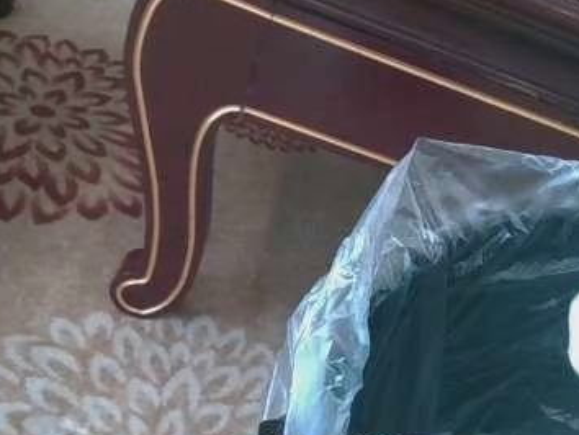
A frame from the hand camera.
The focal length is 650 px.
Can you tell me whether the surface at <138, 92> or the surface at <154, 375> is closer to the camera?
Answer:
surface at <138, 92>
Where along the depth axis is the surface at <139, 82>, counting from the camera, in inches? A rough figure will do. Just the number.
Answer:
25
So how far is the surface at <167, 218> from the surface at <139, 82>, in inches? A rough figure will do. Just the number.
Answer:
6
